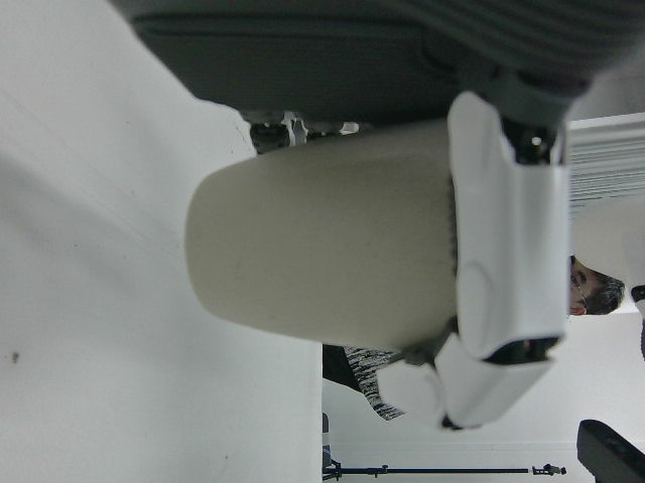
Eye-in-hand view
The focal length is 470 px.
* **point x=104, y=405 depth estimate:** 38.3 cm
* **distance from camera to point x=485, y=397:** 8.5 cm
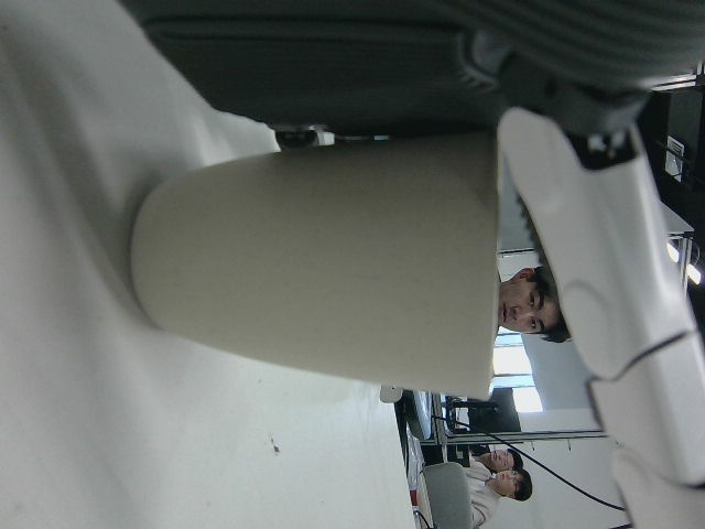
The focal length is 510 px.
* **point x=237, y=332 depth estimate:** 13.7 cm
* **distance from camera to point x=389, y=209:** 11.1 cm
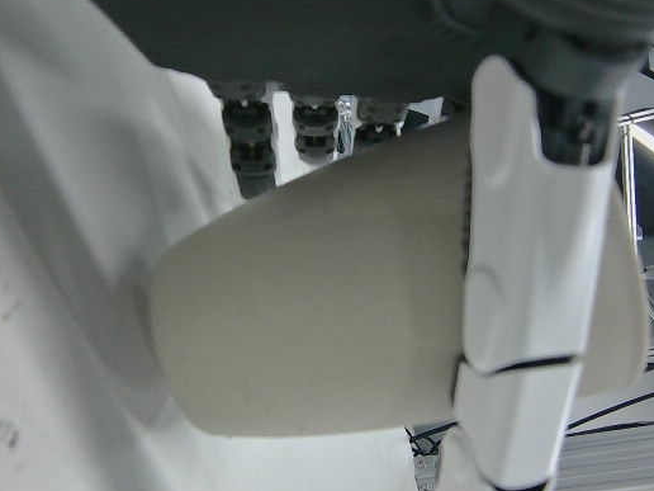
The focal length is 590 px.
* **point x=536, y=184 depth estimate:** 7.4 cm
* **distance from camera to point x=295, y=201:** 12.5 cm
